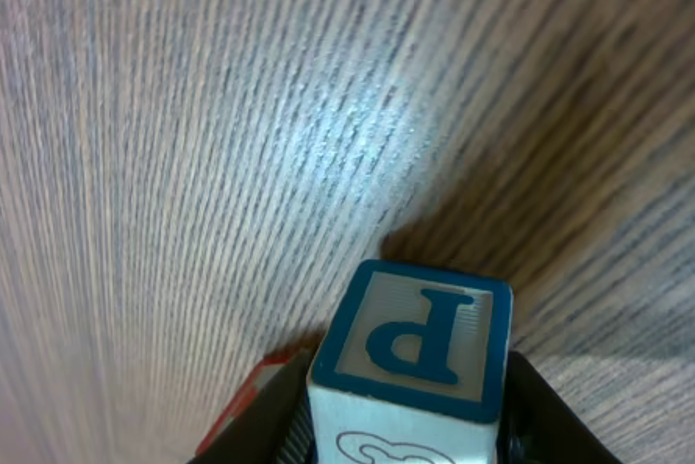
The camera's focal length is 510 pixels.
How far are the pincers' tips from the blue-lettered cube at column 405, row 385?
1.8 centimetres.
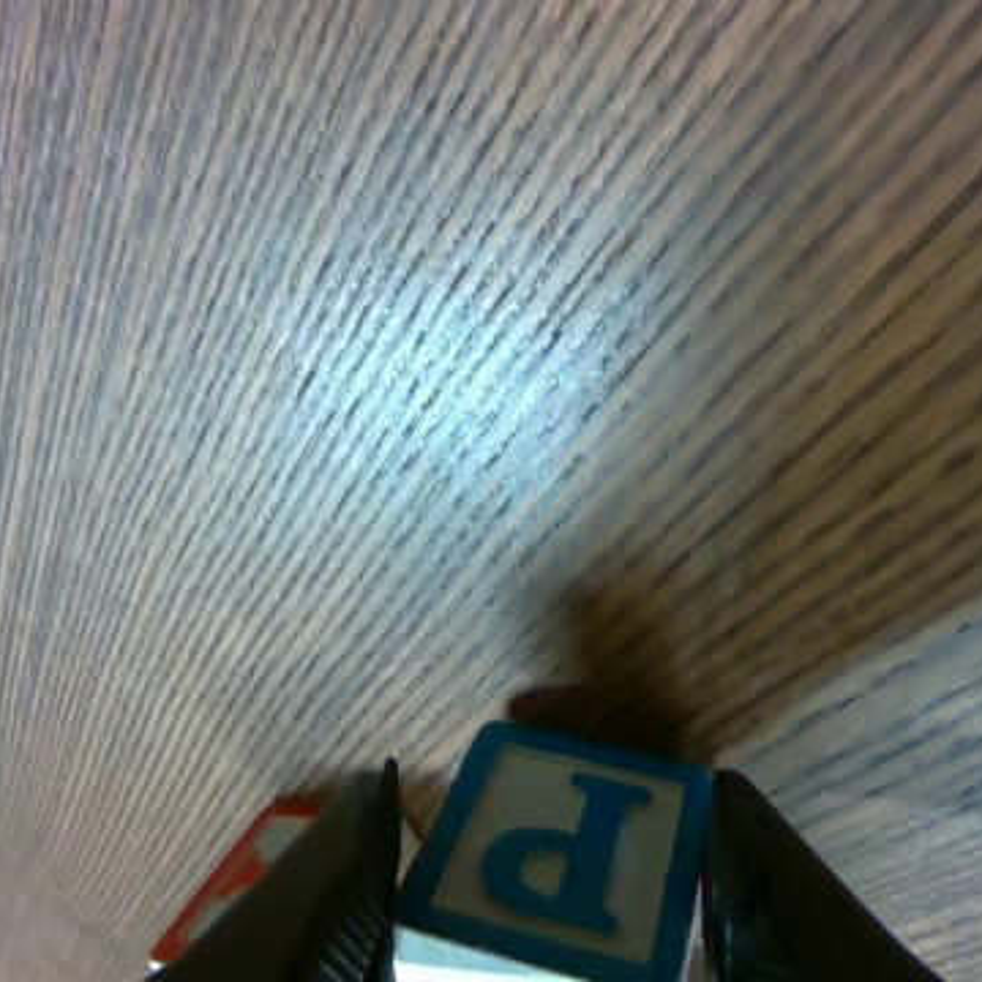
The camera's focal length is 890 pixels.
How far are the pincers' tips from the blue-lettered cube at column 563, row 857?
0.5 centimetres.
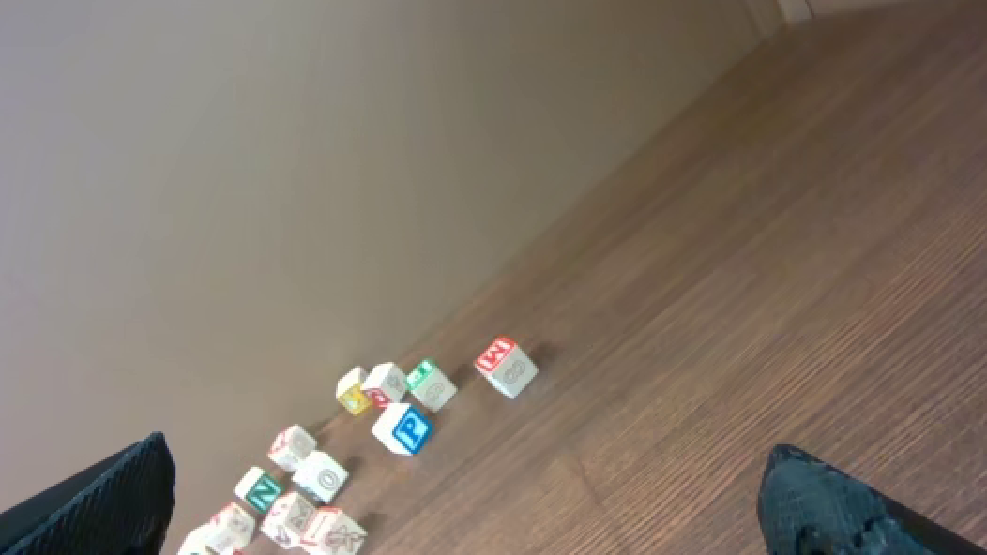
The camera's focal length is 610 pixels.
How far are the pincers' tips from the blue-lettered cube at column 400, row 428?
41.2 centimetres.
